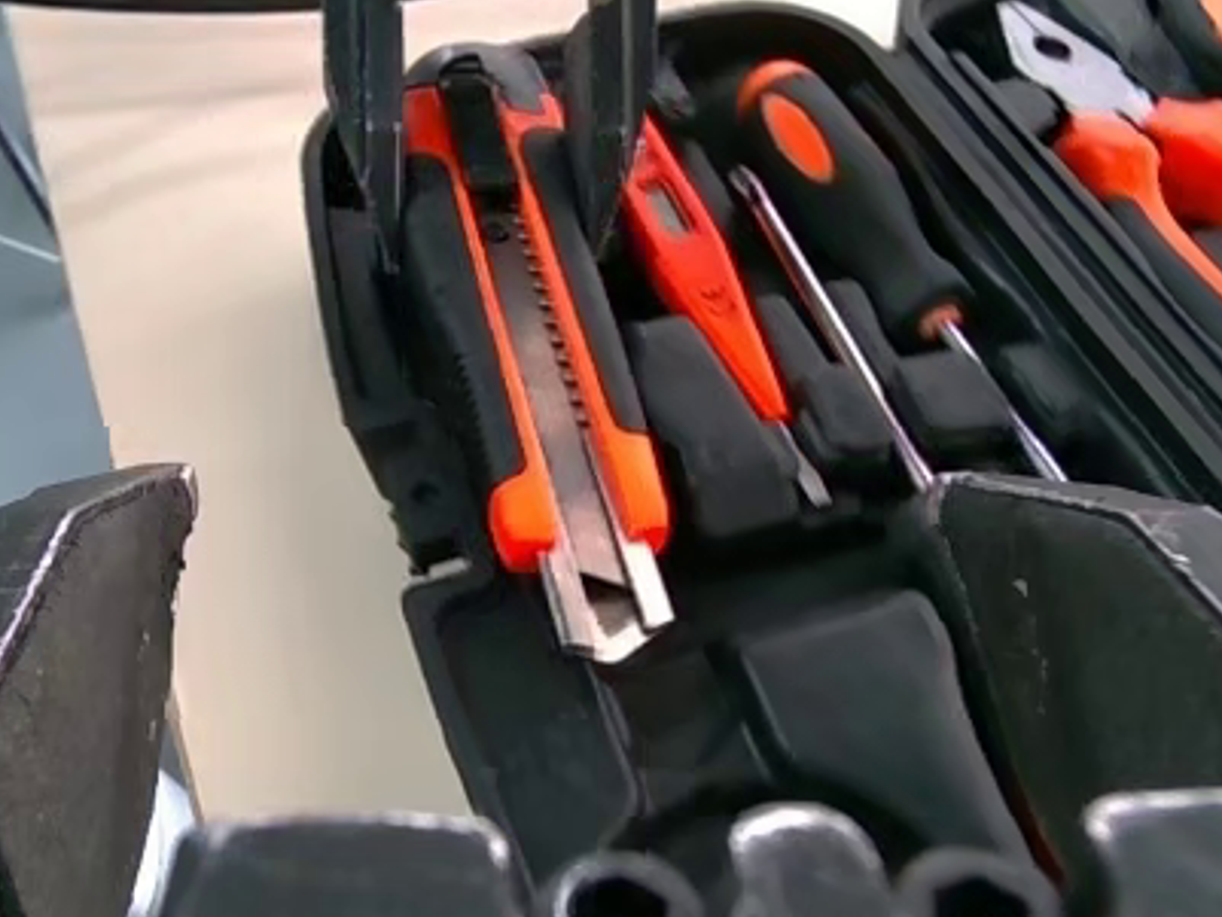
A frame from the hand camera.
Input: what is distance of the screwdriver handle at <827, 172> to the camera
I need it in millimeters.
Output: That's 264 mm.
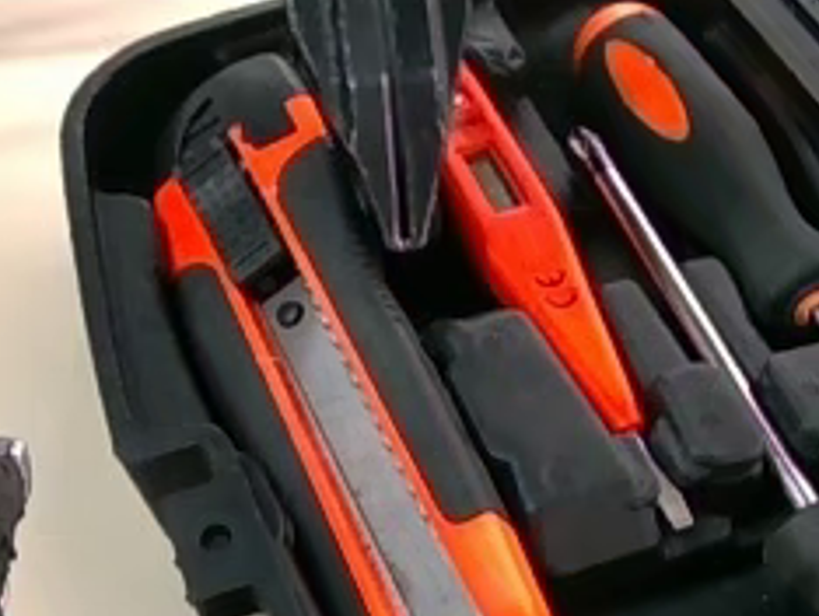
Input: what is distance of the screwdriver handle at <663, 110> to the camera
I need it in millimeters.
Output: That's 263 mm.
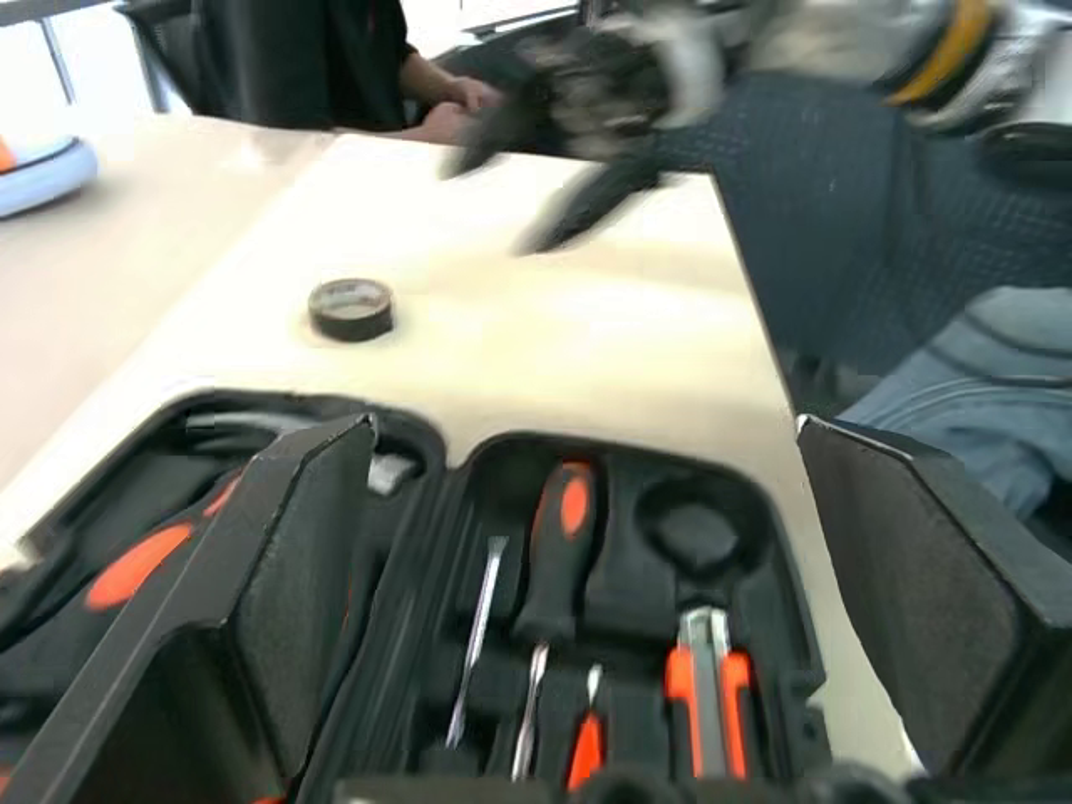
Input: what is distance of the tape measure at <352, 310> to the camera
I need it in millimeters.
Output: That's 391 mm.
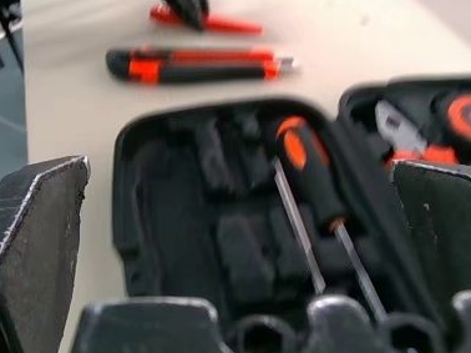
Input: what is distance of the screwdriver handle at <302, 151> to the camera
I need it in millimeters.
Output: That's 301 mm.
